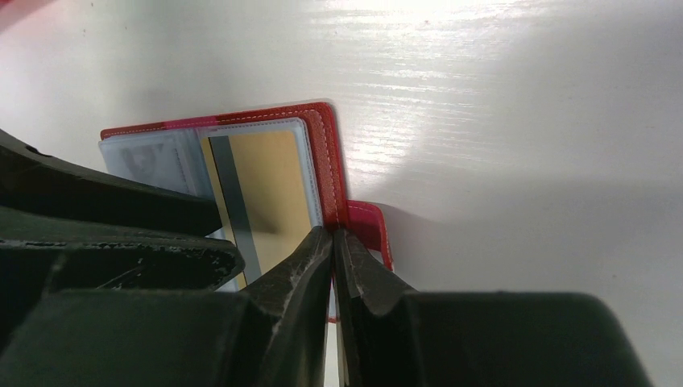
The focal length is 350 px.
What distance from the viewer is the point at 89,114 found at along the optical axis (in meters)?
0.216

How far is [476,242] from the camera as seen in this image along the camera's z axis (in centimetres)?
13.0

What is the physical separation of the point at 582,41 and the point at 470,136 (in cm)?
4.0

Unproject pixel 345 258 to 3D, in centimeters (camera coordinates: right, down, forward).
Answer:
(0.2, 2.0, 10.6)

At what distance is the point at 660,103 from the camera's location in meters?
0.093

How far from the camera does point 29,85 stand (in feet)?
0.775

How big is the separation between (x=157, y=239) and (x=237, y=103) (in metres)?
0.070

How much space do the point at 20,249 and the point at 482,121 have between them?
5.94 inches

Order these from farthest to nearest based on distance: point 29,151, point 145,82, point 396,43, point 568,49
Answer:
1. point 145,82
2. point 29,151
3. point 396,43
4. point 568,49

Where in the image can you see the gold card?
[270, 177]

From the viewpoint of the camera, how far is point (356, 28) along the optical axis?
12.4 centimetres

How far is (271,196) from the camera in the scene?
0.535 ft

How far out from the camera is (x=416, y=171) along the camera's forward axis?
132 mm

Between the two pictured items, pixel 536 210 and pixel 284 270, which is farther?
pixel 536 210

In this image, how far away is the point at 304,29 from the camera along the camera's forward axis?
0.133 meters

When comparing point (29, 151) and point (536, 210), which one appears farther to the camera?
point (29, 151)

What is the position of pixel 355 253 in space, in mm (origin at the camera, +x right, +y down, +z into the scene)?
(5, 19, 107)

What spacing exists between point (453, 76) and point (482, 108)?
0.047 ft
